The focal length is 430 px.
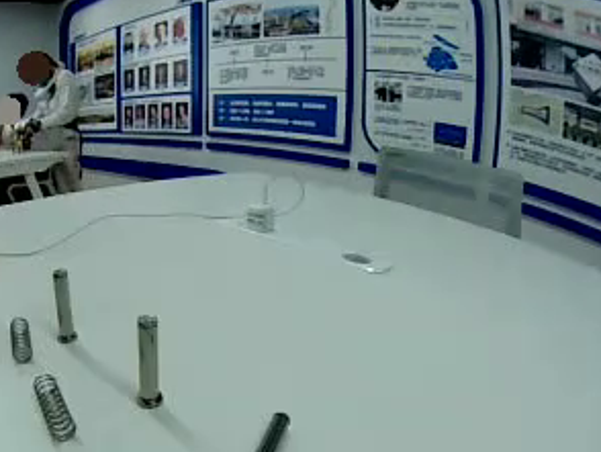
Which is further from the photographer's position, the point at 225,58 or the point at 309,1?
the point at 225,58

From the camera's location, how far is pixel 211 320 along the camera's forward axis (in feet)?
1.195

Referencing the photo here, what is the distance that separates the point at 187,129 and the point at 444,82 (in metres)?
1.976

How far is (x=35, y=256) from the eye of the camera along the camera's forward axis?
0.470m

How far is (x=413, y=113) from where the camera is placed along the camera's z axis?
2236 mm

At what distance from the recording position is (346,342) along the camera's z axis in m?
0.356

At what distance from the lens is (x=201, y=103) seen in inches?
121.58

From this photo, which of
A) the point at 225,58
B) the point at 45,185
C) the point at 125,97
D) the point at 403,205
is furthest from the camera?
the point at 125,97

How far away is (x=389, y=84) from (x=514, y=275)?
1.828 m

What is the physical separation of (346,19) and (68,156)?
1787mm

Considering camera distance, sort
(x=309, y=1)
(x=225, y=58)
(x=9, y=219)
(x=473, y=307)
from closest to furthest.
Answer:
1. (x=473, y=307)
2. (x=9, y=219)
3. (x=309, y=1)
4. (x=225, y=58)

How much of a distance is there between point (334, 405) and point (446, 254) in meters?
0.492

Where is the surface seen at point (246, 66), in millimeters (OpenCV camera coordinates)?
(-303, -1088, 2794)

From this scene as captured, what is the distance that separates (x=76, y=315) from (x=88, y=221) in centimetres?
35.8

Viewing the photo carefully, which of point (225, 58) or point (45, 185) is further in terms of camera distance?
point (225, 58)

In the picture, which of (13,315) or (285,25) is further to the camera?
(285,25)

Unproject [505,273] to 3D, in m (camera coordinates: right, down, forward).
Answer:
(0.347, 0.058, 0.661)

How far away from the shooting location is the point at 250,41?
2.733 meters

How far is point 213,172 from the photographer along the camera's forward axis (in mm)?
3151

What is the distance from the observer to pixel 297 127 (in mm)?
2674

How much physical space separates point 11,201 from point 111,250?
83.93 inches

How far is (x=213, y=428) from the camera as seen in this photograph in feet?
0.745

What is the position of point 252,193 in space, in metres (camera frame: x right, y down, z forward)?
(-0.110, -0.076, 1.006)
